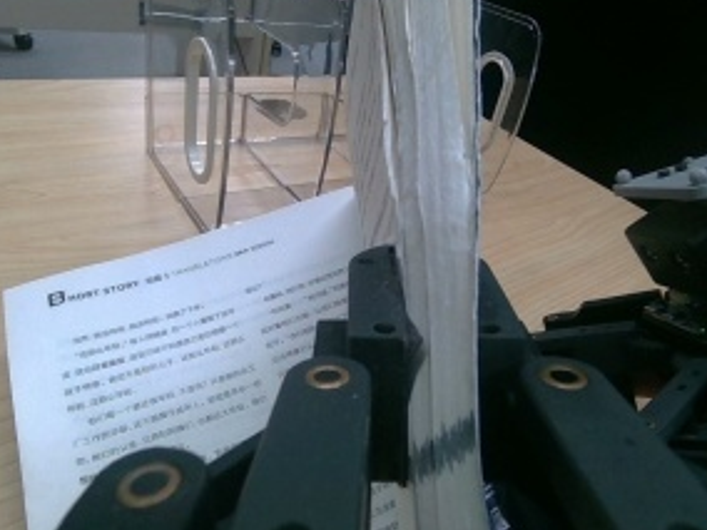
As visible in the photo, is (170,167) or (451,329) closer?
(451,329)

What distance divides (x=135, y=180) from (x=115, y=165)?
24 millimetres

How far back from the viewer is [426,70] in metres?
0.085

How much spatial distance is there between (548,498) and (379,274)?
5.1cm

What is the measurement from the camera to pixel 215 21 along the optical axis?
0.266m

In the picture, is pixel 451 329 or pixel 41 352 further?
pixel 41 352

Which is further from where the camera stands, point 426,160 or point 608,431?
point 426,160

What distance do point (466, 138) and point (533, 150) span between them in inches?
21.54

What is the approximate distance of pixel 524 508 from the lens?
71mm

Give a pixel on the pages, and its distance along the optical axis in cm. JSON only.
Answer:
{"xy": [429, 212], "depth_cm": 8.3}

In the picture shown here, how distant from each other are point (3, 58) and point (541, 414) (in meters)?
2.181

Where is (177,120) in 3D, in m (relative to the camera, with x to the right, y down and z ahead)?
(-0.121, -0.099, 0.371)

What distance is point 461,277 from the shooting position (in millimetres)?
82

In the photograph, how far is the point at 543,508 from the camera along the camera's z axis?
65mm

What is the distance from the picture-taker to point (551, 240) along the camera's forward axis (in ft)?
1.420

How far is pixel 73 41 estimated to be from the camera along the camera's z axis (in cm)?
204.6

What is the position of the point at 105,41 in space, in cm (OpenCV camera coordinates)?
(-97.8, -88.5, 212.6)

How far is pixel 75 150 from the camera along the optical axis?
1.251 feet
